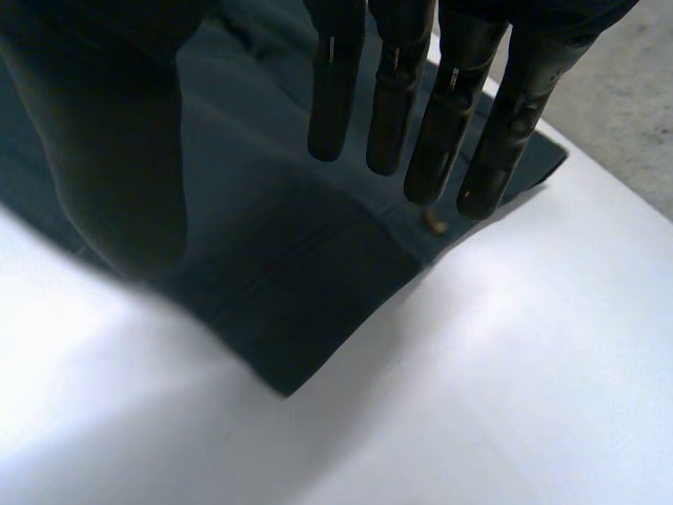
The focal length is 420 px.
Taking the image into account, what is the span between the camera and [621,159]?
581 millimetres

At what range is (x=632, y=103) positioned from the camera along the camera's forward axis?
558 mm

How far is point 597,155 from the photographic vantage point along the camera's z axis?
23.66 inches

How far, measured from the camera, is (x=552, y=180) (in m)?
0.458

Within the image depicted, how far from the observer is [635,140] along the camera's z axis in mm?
566

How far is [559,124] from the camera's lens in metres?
0.626

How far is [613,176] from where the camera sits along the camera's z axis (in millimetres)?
583
